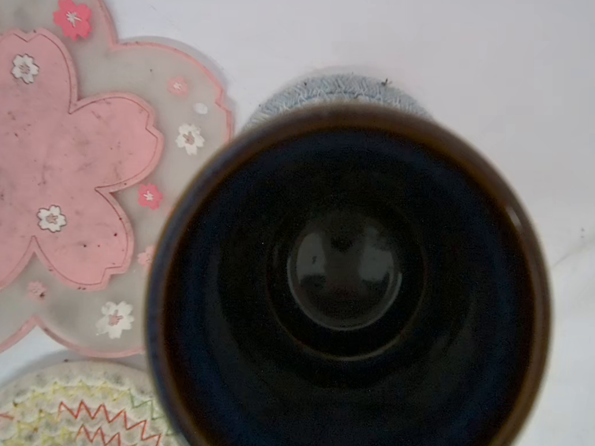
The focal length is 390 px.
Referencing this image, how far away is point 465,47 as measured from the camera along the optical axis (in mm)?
168

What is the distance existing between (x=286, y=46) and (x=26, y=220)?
124 mm

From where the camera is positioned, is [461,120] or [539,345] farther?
[461,120]

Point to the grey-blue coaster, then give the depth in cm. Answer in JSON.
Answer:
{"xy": [335, 91], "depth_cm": 16.1}

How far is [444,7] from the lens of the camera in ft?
0.55

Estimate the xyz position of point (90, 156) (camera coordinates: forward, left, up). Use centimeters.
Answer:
(16.6, 8.2, 2.5)

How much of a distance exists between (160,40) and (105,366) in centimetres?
12.6

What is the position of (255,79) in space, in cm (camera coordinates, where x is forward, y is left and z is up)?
(16.8, 1.7, 5.6)

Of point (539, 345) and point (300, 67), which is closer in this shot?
point (539, 345)

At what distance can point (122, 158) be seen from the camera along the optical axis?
0.17m

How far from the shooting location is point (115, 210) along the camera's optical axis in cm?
16.5

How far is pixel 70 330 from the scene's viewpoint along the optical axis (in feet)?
0.54

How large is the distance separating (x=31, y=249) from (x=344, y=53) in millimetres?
148

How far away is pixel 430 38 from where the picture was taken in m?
0.17

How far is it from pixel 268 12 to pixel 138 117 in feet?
0.22

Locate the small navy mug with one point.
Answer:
(344, 302)

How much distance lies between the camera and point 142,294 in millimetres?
163

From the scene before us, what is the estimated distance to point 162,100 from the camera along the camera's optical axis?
16.6 centimetres
